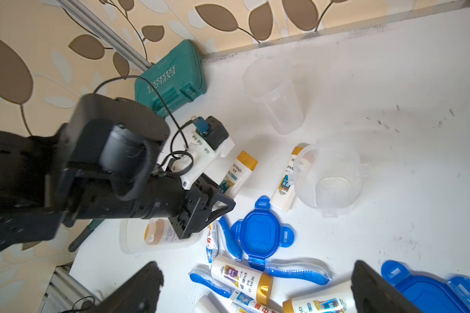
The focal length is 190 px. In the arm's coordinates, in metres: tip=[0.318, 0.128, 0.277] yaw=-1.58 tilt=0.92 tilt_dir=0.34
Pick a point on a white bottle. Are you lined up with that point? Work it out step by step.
White bottle: at (328, 305)
Spot straight below the gripper: (319, 254)
Error right in the image ≈ 0.009 m
Error up in the image ≈ -0.064 m
Image right, in the arm's axes = (cos(yaw), sin(yaw)) = (cos(-1.58), sin(-1.58)) = (-0.009, -1.000)
Image up, in the arm's axes = (-sin(yaw), cos(yaw)) = (1.000, -0.009)
Move = error right × image right + error up × image up = 0.009 × (-0.009, -1.000) + (-0.064) × (1.000, -0.009) = (-0.064, -0.008) m
New position = tip + move = (0.318, 0.128) + (-0.064, -0.008) = (0.254, 0.120) m
Length of the move = √((-0.064)² + (-0.008)²) = 0.064 m
Lined up (within 0.02 m)? 0.064 ≥ 0.02, so no
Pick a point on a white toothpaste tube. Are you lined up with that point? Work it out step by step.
White toothpaste tube: at (285, 194)
Spot straight below the gripper: (319, 254)
Error right in the image ≈ -0.049 m
Error up in the image ≈ 0.099 m
Image right, in the arm's axes = (cos(yaw), sin(yaw)) = (cos(-1.58), sin(-1.58)) = (-0.009, -1.000)
Image up, in the arm's axes = (-sin(yaw), cos(yaw)) = (1.000, -0.009)
Move = error right × image right + error up × image up = -0.049 × (-0.009, -1.000) + 0.099 × (1.000, -0.009) = (0.099, 0.048) m
New position = tip + move = (0.318, 0.128) + (0.099, 0.048) = (0.417, 0.176) m
Length of the move = √(0.099² + 0.048²) = 0.110 m
Lined up (within 0.02 m)? 0.110 ≥ 0.02, so no
